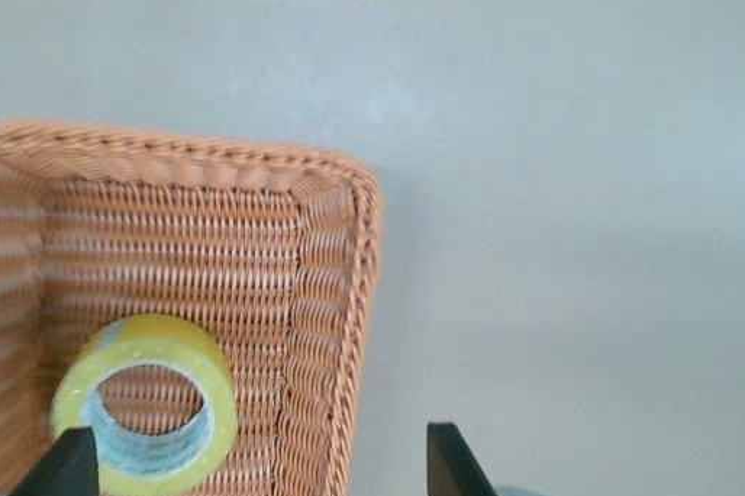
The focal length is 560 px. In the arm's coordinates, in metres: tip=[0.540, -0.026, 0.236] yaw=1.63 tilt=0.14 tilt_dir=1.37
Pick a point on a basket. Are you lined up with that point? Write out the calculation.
Basket: at (84, 226)
Going straight down, the gripper lands at: (233, 268)
Offset right in the picture ≈ -0.095 m
Offset up in the picture ≈ 0.033 m
Picture right, in the arm's axes = (cos(yaw), sin(yaw)) = (cos(1.63), sin(1.63)) = (-0.059, 0.998)
Picture up, in the arm's axes = (-sin(yaw), cos(yaw)) = (-0.998, -0.059)
Move = offset right * picture right + offset up * picture up = -0.095 * (-0.059, 0.998) + 0.033 * (-0.998, -0.059) = (-0.027, -0.097) m
Goal = tip + move = (0.540, -0.026) + (-0.027, -0.097) = (0.513, -0.123) m
Distance to move = sqrt((-0.027)^2 + (-0.097)^2) = 0.101 m
Lined up (within 0.02 m)? 0.101 >= 0.02, so no
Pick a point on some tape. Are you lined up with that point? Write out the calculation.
Tape: at (142, 467)
Going straight down, the gripper lands at: (233, 268)
Offset right in the picture ≈ -0.064 m
Offset up in the picture ≈ -0.122 m
Picture right, in the arm's axes = (cos(yaw), sin(yaw)) = (cos(1.63), sin(1.63)) = (-0.059, 0.998)
Picture up, in the arm's axes = (-sin(yaw), cos(yaw)) = (-0.998, -0.059)
Move = offset right * picture right + offset up * picture up = -0.064 * (-0.059, 0.998) + (-0.122) * (-0.998, -0.059) = (0.126, -0.057) m
Goal = tip + move = (0.540, -0.026) + (0.126, -0.057) = (0.666, -0.083) m
Distance to move = sqrt(0.126^2 + (-0.057)^2) = 0.138 m
Lined up (within 0.02 m)? 0.138 >= 0.02, so no
